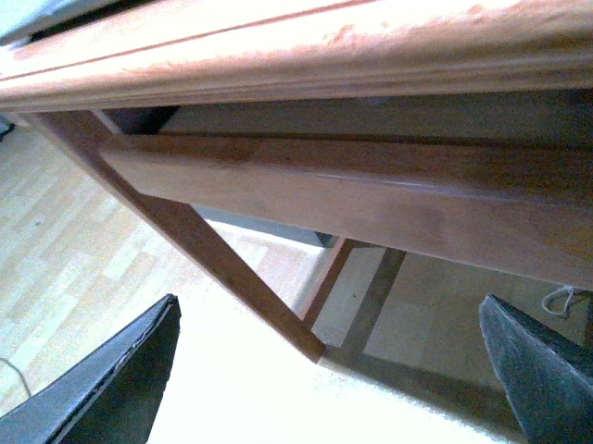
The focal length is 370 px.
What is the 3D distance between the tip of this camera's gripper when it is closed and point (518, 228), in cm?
6.7

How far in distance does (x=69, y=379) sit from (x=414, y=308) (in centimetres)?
83.6

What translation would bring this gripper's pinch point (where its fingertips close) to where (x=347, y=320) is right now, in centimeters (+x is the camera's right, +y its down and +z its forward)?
(11.4, 20.3, 77.9)

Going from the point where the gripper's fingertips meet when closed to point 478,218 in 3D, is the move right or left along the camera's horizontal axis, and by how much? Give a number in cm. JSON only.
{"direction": "right", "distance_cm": 5.2}

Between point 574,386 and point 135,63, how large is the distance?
162 mm

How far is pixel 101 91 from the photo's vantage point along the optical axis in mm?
161

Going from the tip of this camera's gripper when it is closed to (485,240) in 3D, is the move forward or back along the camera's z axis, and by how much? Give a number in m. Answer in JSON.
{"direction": "forward", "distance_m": 0.027}

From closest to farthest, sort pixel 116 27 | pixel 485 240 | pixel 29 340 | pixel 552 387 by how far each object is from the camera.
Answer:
pixel 552 387, pixel 485 240, pixel 116 27, pixel 29 340

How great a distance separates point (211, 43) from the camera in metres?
0.114

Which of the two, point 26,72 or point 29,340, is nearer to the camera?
point 26,72

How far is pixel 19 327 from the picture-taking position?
1.480 meters

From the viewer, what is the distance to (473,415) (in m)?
0.655

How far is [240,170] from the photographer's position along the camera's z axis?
0.184m

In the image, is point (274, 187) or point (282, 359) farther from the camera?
point (282, 359)

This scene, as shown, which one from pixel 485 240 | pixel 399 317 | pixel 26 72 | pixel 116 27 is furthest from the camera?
pixel 399 317

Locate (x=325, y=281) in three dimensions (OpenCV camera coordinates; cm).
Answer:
(6.6, 12.6, 83.9)

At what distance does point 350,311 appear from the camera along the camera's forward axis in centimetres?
89.2

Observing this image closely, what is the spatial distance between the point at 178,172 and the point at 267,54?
0.450ft

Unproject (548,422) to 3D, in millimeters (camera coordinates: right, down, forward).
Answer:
(54, 42, 78)

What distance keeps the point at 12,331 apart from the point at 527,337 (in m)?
1.898

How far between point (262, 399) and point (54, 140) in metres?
0.718

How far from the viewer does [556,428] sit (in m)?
0.077

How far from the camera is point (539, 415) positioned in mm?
81

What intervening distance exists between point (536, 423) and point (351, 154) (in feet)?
0.333

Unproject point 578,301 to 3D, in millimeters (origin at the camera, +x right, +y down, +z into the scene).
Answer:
(544, 145, 704)

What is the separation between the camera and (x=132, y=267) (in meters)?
1.398

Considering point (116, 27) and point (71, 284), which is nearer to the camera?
point (116, 27)
